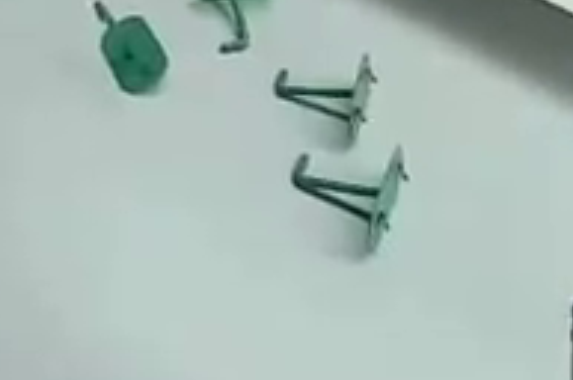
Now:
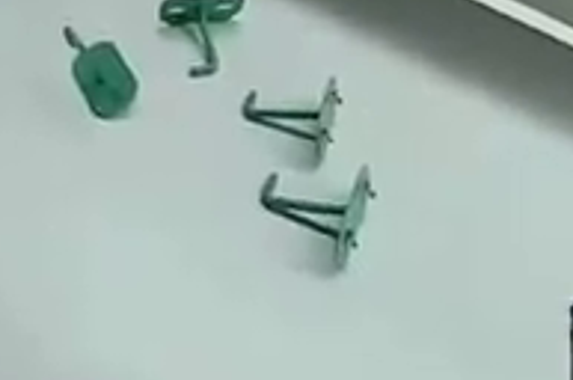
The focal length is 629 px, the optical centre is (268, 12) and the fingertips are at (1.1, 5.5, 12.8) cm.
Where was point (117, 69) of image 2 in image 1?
[146, 44]
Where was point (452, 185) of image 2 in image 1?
[484, 168]
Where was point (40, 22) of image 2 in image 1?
out of view
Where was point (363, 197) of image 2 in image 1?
[396, 179]
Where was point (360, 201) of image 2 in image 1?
[393, 183]
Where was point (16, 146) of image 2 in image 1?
[43, 120]
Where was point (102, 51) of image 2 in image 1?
[131, 26]
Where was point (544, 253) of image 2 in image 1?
[572, 240]
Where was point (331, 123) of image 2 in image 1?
[364, 102]
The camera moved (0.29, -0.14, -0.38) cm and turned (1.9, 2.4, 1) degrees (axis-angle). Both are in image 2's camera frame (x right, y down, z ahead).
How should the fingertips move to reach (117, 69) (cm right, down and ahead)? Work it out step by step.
Same point in image 1: (146, 44)
Lens distortion: small
With the camera's turn undone = (146, 44) rotated by (-1.9, -2.4, -1) degrees = (119, 68)
Disparity in x = 119 − 117 = 2 px, too small to triangulate
Estimated depth ≈ 28.7 cm
Right of the camera = (x − centre x) × depth ÷ focal length = (117 − 268) × 28.7 ÷ 629 = -6.9 cm
Down from the camera = (y − centre y) × depth ÷ focal length = (69 − 12) × 28.7 ÷ 629 = 2.6 cm
From the fingertips = (right, down, depth) − fingertips = (-6.9, 2.6, 28.7) − (1.1, 5.5, 12.8) = (-8.0, -2.9, 15.9) cm
Between the fingers? no
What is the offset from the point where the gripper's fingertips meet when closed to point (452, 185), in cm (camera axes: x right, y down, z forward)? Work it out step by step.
Same point in image 1: (484, 168)
Lens distortion: too large to triangulate
Estimated depth ≈ 26.8 cm
Right of the camera ≈ 8.3 cm
Down from the camera ≈ 7.8 cm
From the fingertips = (right, down, depth) − fingertips = (8.3, 7.8, 26.8) − (1.1, 5.5, 12.8) = (7.2, 2.3, 14.0) cm
Between the fingers? no
